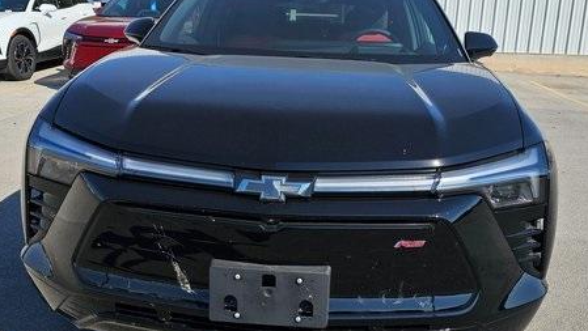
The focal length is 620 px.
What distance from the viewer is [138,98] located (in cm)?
205

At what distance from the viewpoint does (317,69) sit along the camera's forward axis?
2.50 metres

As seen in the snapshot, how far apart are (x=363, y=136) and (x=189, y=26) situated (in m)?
1.67

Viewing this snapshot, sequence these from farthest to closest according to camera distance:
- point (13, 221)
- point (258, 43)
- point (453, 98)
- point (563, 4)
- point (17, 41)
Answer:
point (563, 4)
point (17, 41)
point (13, 221)
point (258, 43)
point (453, 98)

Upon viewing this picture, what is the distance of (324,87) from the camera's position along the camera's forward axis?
87.7 inches

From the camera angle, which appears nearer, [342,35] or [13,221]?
[342,35]

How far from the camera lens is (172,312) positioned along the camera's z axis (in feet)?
6.12

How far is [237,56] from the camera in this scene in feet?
8.89

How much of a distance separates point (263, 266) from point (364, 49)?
1.59 metres

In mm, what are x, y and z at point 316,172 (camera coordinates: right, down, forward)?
(64, 19, 1783)

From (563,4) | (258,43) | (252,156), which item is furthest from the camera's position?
(563,4)

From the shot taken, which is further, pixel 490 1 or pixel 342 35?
pixel 490 1

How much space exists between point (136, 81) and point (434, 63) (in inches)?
52.8

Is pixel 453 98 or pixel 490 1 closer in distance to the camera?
pixel 453 98

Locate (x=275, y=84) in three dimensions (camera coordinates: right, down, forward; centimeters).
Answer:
(-7, -29, 221)

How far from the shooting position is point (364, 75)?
8.01 feet

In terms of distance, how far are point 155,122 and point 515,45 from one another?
1318 centimetres

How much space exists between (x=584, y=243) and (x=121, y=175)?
3.12 meters

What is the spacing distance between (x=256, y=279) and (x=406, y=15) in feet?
6.66

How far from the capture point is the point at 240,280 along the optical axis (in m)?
1.79

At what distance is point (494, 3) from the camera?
1349cm

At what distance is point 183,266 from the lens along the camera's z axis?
1.85 meters

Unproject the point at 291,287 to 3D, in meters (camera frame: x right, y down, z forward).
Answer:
(-0.01, 0.35, 1.78)
